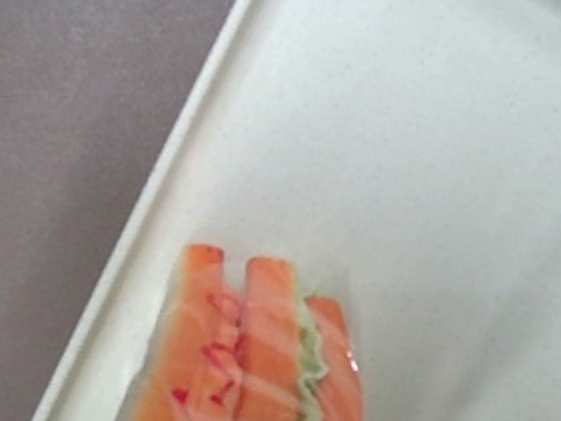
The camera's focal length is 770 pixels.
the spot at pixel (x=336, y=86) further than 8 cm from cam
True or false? True
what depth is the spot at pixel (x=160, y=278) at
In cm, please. 20.3
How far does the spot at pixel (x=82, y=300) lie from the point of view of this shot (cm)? 20.3
